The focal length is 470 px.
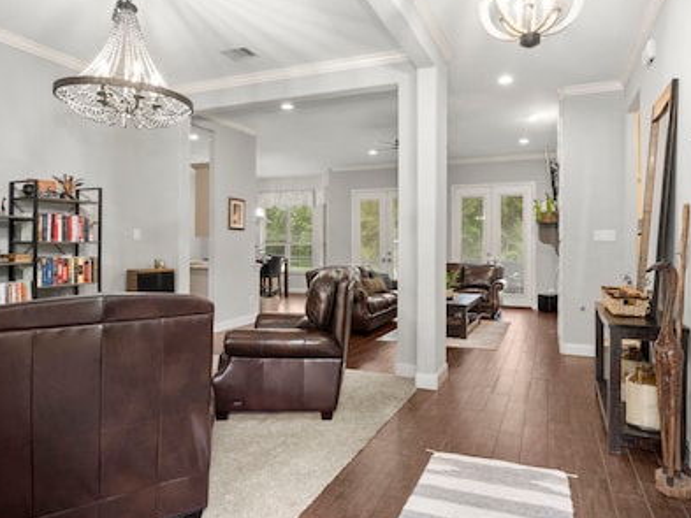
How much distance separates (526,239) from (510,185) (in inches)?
40.5

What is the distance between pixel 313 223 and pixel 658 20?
821 centimetres

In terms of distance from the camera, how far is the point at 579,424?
2866 mm

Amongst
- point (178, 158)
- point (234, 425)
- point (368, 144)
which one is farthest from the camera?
point (368, 144)

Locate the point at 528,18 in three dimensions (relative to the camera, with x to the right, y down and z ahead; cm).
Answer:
(85, -111, 210)

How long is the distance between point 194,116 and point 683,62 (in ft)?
14.9

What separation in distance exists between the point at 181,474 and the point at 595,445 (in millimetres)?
2130

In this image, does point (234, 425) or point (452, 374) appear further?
point (452, 374)

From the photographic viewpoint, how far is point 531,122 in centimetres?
604

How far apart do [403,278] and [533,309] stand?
16.4 feet

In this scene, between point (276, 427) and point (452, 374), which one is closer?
point (276, 427)

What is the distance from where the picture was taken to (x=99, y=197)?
14.6 feet

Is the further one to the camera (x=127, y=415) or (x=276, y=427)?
(x=276, y=427)

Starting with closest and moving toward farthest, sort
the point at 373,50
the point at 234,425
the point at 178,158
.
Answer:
1. the point at 234,425
2. the point at 373,50
3. the point at 178,158

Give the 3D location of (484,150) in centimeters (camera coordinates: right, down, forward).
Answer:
(238, -186, 787)

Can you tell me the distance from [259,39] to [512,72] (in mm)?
2314

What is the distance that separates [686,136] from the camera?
7.67ft

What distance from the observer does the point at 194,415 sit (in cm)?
182

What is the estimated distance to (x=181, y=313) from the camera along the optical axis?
1.75 m

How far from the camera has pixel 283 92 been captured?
4.44 m

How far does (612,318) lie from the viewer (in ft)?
8.28

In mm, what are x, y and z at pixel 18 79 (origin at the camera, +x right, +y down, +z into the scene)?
(-2673, -1479, 4044)

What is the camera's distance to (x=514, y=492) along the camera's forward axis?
2.09m
